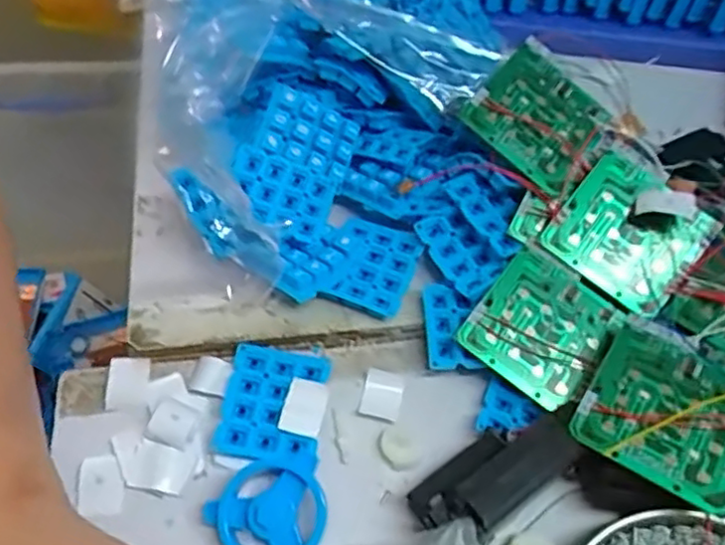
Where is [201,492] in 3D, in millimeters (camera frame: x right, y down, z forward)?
(-77, 105, 319)

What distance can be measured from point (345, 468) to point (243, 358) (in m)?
0.08

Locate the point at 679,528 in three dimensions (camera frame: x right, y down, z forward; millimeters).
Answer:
(145, 117, 307)

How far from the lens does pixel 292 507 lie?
30.2 centimetres

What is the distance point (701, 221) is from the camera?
363 millimetres

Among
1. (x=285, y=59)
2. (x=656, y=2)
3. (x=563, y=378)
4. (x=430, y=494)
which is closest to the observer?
(x=430, y=494)

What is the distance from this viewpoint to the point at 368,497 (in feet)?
1.07

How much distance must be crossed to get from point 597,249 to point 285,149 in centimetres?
18.6

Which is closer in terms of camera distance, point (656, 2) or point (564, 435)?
point (564, 435)

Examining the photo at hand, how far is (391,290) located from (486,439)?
9.7cm

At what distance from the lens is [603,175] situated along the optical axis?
371 mm

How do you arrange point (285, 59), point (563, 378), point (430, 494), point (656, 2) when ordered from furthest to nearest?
point (656, 2) → point (285, 59) → point (563, 378) → point (430, 494)

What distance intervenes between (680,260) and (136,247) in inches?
11.95

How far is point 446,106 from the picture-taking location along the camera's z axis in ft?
1.30

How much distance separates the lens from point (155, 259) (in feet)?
1.27

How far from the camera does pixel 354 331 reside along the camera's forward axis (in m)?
0.37

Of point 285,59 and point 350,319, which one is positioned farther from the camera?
point 285,59

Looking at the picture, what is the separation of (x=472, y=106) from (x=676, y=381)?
178 millimetres

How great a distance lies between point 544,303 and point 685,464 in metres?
0.10

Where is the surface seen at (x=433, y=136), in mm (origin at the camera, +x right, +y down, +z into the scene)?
(45, -85, 422)

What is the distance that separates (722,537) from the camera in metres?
0.31

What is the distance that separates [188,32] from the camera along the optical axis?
41.5 centimetres

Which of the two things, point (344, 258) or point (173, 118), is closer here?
point (344, 258)
